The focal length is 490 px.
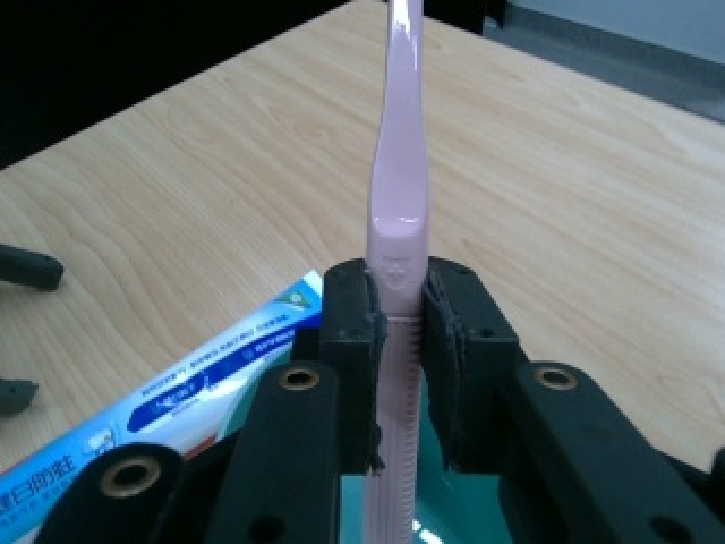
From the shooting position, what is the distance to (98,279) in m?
0.312

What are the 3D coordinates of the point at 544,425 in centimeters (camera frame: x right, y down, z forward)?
(2.3, 1.9, 6.2)

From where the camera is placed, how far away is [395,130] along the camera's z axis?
3.63 inches

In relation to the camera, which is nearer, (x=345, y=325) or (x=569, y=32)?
(x=345, y=325)

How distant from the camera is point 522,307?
0.271 m

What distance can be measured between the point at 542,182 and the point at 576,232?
47 millimetres

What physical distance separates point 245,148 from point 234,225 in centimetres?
8.4

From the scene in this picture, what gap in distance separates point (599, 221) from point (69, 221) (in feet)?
1.185

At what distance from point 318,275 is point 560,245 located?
0.475 feet

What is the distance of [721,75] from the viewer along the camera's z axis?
4.176ft

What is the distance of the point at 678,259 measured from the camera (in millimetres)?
281

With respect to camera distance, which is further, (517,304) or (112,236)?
(112,236)

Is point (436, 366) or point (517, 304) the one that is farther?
point (517, 304)

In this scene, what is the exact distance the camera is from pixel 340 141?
378 mm

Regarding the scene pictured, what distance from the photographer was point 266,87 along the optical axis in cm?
43.8

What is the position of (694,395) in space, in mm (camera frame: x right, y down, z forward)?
(156, 58, 232)

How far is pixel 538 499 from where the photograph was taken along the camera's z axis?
65 millimetres

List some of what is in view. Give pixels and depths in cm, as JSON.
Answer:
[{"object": "teal mug", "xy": [463, 504], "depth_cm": 18.6}, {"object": "toothbrush", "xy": [399, 171], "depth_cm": 9.2}]
